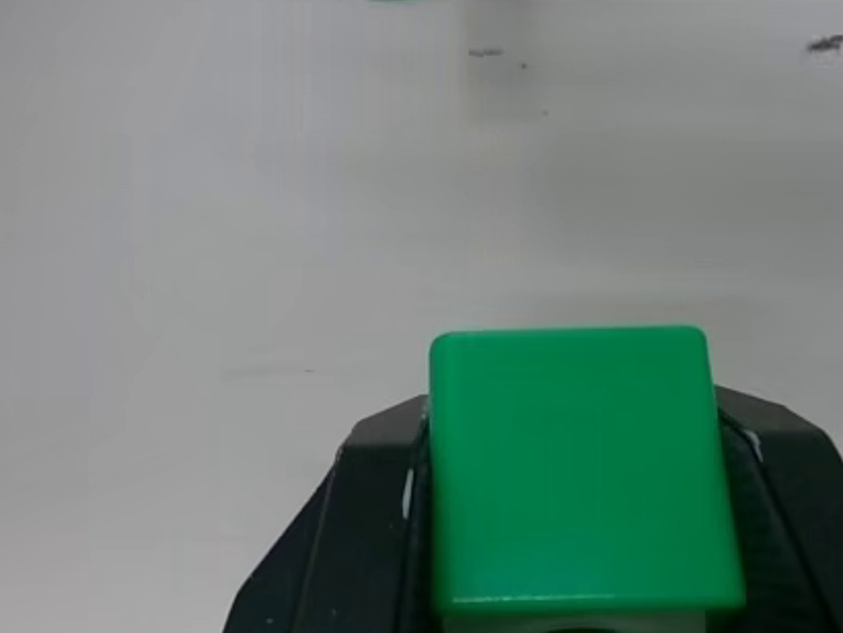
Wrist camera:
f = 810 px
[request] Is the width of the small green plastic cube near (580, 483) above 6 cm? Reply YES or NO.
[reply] NO.
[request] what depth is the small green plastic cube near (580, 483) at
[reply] Roughly 2.9 in from the viewpoint.
